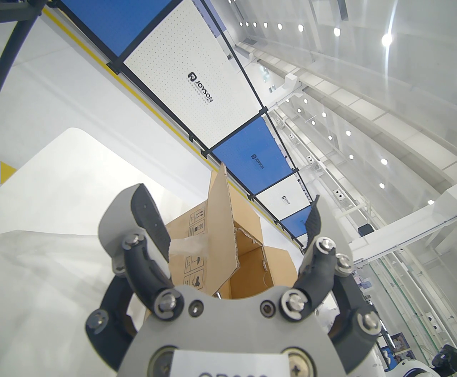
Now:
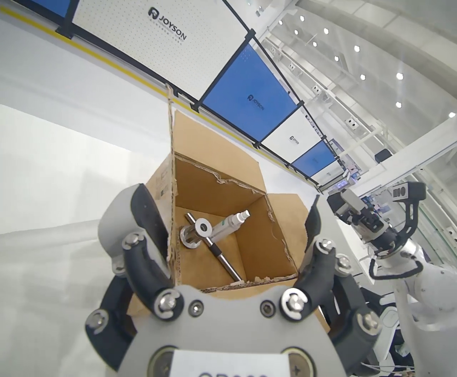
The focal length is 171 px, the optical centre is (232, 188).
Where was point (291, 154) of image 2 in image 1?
[281, 212]
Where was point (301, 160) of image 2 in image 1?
[290, 219]
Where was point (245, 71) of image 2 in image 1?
[254, 135]
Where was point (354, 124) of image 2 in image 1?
[341, 195]
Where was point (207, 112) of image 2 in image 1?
[214, 159]
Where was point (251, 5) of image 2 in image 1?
[266, 82]
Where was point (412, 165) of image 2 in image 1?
[393, 243]
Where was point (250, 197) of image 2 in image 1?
[249, 246]
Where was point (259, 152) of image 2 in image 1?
[252, 204]
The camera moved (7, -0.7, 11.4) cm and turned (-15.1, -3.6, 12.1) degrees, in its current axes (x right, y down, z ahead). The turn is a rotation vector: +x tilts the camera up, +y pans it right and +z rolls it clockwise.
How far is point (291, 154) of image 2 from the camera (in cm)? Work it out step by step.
Match in image 1: (281, 212)
Lens distortion: small
With the camera's turn undone = (281, 212) rotated by (15.1, 3.6, -12.1) degrees = (292, 155)
Shift in x = 292 − 291 = 1 px, too small to triangulate
Depth by eye ≈ 391.4 cm
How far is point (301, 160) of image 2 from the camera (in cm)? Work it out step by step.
Match in image 1: (290, 219)
Lens distortion: small
With the camera's turn undone = (290, 219) rotated by (15.1, 3.6, -12.1) degrees = (303, 160)
Shift in x = 303 − 301 = 2 px, too small to triangulate
Depth by eye ≈ 422.0 cm
